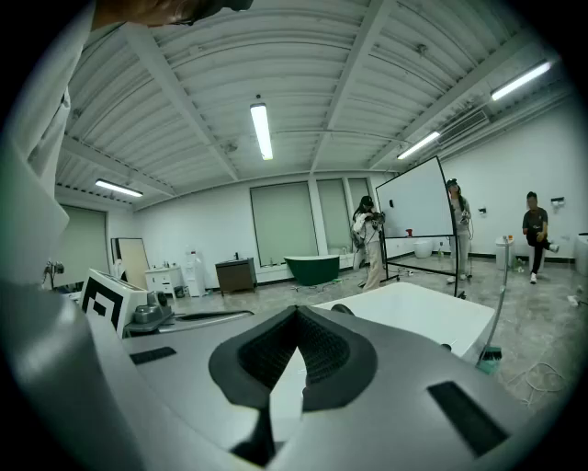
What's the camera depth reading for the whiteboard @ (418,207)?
Roughly 208 cm from the viewpoint.
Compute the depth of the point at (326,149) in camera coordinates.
It's 421 cm away.
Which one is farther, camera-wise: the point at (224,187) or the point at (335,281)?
I think the point at (224,187).
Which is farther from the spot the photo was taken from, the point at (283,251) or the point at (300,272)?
It's the point at (283,251).
